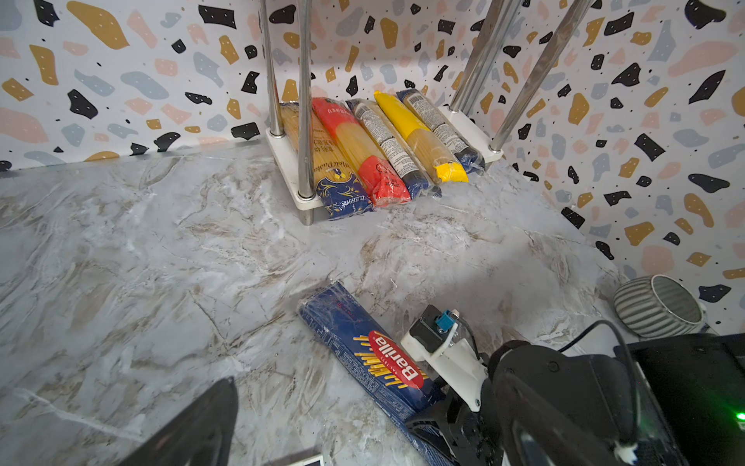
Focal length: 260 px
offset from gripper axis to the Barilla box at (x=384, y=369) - 2.2 cm to the right; 17.6 cm down
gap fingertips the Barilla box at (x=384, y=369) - 23.7 cm
